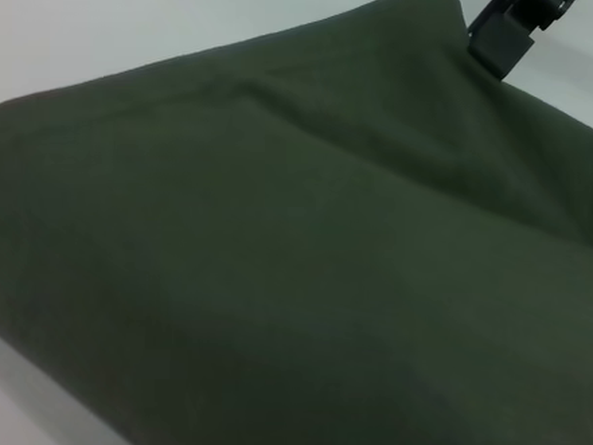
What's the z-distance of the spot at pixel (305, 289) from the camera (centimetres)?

25.1 cm.

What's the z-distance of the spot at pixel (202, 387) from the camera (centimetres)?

21.4 cm.

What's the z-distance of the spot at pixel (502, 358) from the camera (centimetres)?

25.6 cm.

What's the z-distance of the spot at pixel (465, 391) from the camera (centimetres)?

23.7 cm.

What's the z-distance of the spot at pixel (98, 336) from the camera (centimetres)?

22.0 cm.

